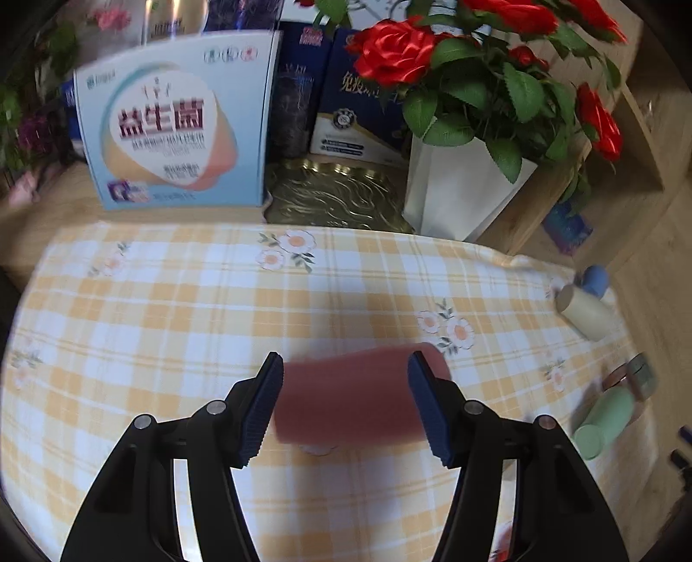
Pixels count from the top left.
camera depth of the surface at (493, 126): 18.0 centimeters
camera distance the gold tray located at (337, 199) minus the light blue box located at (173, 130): 16.8 centimeters
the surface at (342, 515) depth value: 13.6 centimeters
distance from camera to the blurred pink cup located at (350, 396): 13.9 centimeters
